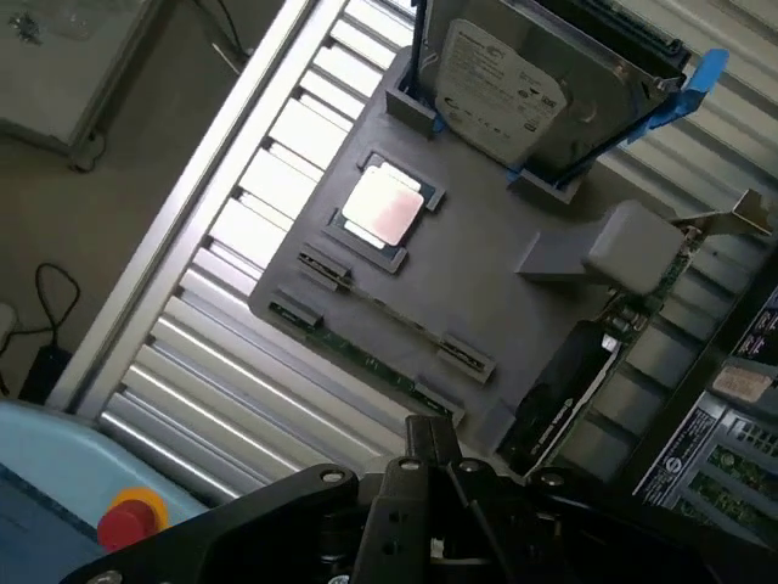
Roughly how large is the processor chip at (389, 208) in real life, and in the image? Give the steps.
Actual span ≈ 4.2 cm
Edge pixels: (354, 187), (412, 222)
Span in the image = √((412 - 354)² + (222 - 187)²) = 68 px
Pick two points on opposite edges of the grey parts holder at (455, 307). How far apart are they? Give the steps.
Actual span ≈ 16.8 cm
Edge pixels: (375, 386), (504, 171)
Span in the image = √((504 - 375)² + (386 - 171)²) = 251 px
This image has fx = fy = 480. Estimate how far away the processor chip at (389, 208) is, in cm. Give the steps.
Distance = focal length × actual span / span in the image = 480 × 4.2 / 68 = 29.6 cm
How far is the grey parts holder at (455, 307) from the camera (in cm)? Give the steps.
Distance = focal length × actual span / span in the image = 480 × 16.8 / 251 = 32.1 cm
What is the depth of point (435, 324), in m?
0.321
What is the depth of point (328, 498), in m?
0.099
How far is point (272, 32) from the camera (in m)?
0.322
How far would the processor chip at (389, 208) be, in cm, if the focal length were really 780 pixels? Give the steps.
Distance = focal length × actual span / span in the image = 780 × 4.2 / 68 = 48.2 cm
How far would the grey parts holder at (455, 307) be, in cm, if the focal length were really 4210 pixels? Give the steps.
Distance = focal length × actual span / span in the image = 4210 × 16.8 / 251 = 281.8 cm
